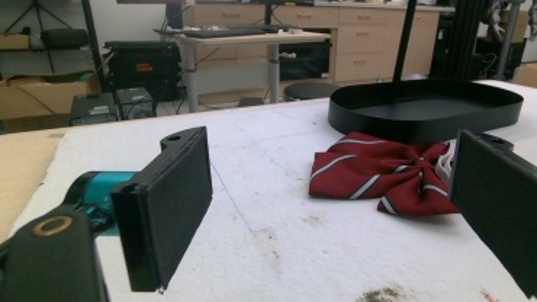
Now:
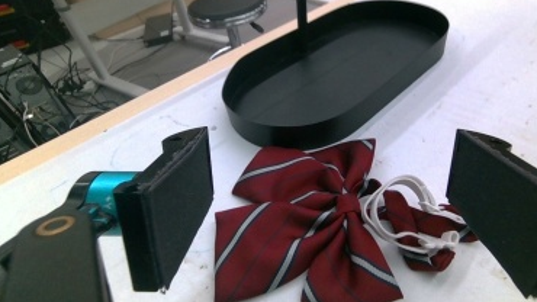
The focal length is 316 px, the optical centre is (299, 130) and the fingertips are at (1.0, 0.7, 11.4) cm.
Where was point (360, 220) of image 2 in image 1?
[433, 172]
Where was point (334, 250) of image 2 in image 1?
[409, 185]
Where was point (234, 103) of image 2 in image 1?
[339, 103]
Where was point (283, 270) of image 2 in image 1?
[365, 188]
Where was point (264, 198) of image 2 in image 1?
[353, 154]
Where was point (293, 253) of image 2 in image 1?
[375, 180]
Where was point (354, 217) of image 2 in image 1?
[429, 170]
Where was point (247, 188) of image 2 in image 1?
[339, 147]
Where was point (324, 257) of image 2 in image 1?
[400, 187]
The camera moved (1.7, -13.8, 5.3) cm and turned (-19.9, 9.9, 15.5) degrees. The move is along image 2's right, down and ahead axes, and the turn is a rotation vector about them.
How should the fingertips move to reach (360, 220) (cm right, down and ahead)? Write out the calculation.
Same point in image 1: (433, 172)
Lens distortion: small
Without the rotation = (433, 172) rotated by (19.9, -9.9, -15.5) degrees = (367, 33)
Disparity in y = 33 - 220 = -187 px
Pixels from centre = 33 - 130 = -97 px
Depth = (focal length * move down - pixels from centre * move ahead) / disparity = (316 * (-13.8) - (-97) * 5.3) / (-187) = (-4360.8 - (-514.1)) / (-187) = -3846.7 / (-187) = 20.6 cm
Right of the camera = (x - centre x) * depth / focal length = (360 - 299) * 20.6 / 316 = 4.0 cm
Down from the camera = (y - centre y) * depth / focal length = (220 - 130) * 20.6 / 316 = 5.9 cm
Offset = (right, down, depth) - fingertips = (4.0, 5.9, 20.6) - (1.0, 0.7, 11.4) = (3.0, 5.2, 9.2) cm
Between the fingers? no
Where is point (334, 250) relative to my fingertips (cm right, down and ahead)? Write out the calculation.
Same point in image 1: (409, 185)
Lens distortion: small
Without the rotation = (409, 185) rotated by (19.9, -9.9, -15.5) degrees = (348, 52)
Disparity in y = 52 - 250 = -198 px
Pixels from centre = 52 - 130 = -78 px
Depth = (focal length * move down - pixels from centre * move ahead) / disparity = (316 * (-13.8) - (-78) * 5.3) / (-198) = (-4360.8 - (-413.4)) / (-198) = -3947.4 / (-198) = 19.9 cm
Right of the camera = (x - centre x) * depth / focal length = (334 - 299) * 19.9 / 316 = 2.2 cm
Down from the camera = (y - centre y) * depth / focal length = (250 - 130) * 19.9 / 316 = 7.6 cm
Offset = (right, down, depth) - fingertips = (2.2, 7.6, 19.9) - (1.0, 0.7, 11.4) = (1.2, 6.9, 8.5) cm
Between the fingers? no
